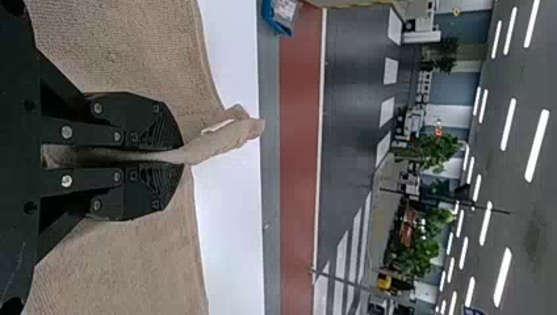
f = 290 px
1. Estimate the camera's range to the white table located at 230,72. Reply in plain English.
Roughly 37 cm from the viewpoint.
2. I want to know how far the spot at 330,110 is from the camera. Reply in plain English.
Close to 331 cm.
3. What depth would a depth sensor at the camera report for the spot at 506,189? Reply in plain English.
Around 601 cm.
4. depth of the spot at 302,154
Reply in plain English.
Depth: 277 cm.
